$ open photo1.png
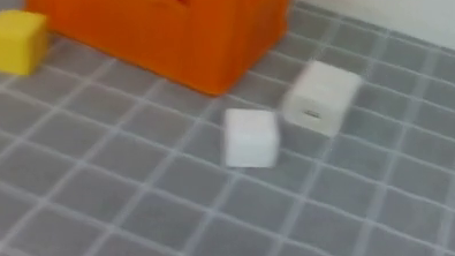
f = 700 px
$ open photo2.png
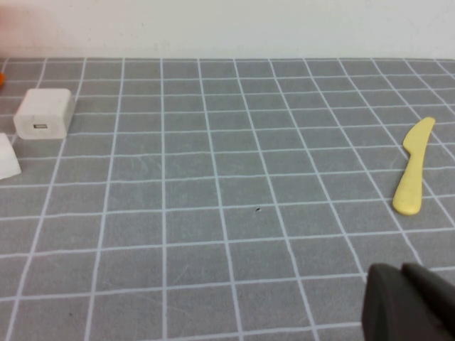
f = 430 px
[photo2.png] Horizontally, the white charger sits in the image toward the left.
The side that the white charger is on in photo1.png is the right.
